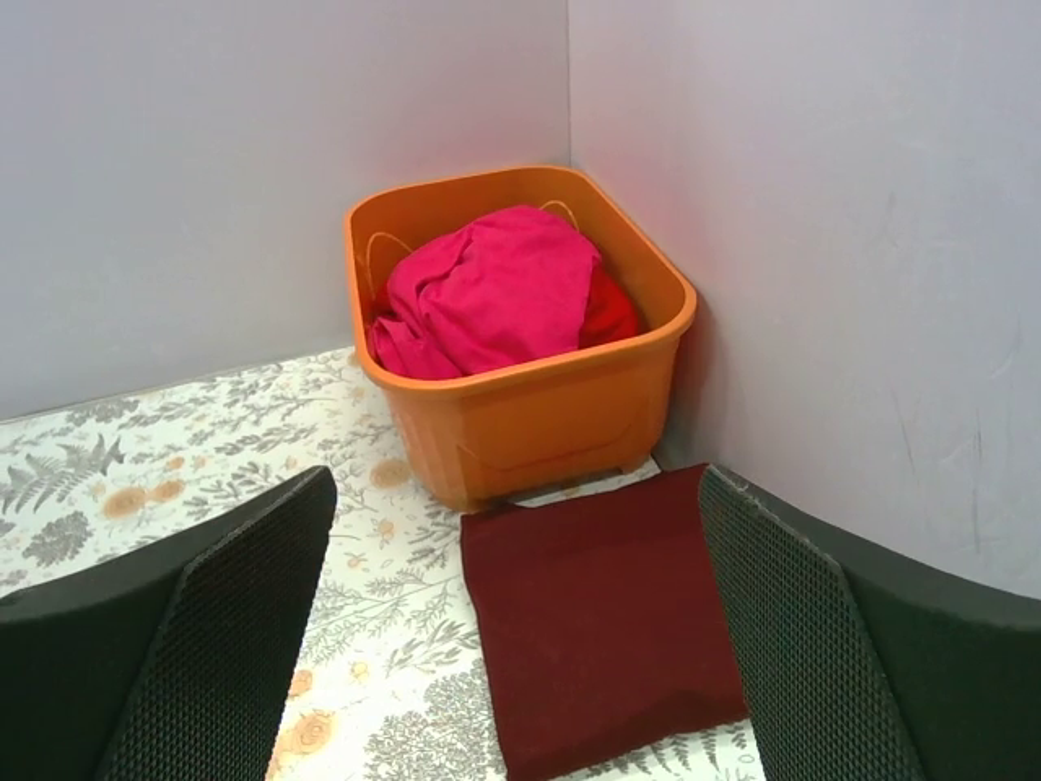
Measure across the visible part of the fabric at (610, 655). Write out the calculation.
Actual size ~ 18.8 cm
Endpoints: (578, 500), (630, 748)
Size in pixels = sqrt((630 - 578)**2 + (748 - 500)**2) = 253 px
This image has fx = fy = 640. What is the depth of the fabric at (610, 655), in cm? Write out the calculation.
Depth = focal length * actual size / size in pixels = 640 * 18.8 / 253 = 47.6 cm
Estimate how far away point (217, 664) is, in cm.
9.3
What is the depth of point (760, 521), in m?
0.112
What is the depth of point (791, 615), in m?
0.099
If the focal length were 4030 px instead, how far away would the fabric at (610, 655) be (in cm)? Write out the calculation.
Depth = focal length * actual size / size in pixels = 4030 * 18.8 / 253 = 299.5 cm
